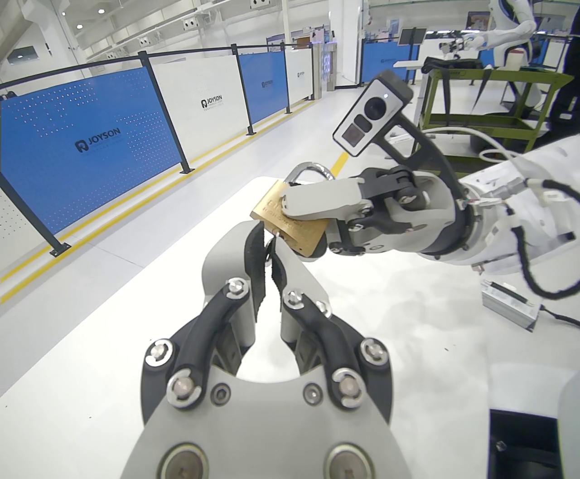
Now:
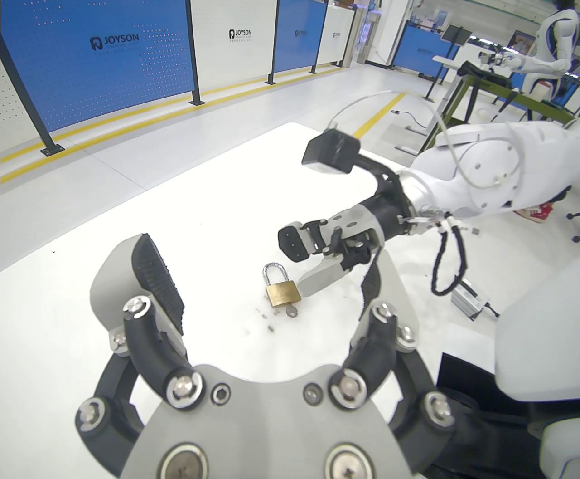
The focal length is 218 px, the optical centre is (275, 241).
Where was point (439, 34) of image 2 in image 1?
[396, 41]
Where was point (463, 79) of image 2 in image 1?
[430, 75]
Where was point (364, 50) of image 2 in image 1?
[330, 78]
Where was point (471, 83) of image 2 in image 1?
[439, 76]
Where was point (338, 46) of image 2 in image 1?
[306, 83]
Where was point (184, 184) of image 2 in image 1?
[138, 288]
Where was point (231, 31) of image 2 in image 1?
[203, 101]
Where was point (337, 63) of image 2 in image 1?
[309, 98]
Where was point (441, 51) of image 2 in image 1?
[403, 55]
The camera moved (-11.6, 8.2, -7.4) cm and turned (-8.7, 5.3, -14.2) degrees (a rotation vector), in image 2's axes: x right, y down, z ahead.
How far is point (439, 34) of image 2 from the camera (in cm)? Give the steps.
In image 1: (396, 41)
Lens distortion: too large to triangulate
Depth ≈ 397.1 cm
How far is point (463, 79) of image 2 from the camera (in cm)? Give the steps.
In image 1: (430, 75)
Lens distortion: too large to triangulate
Depth ≈ 135.0 cm
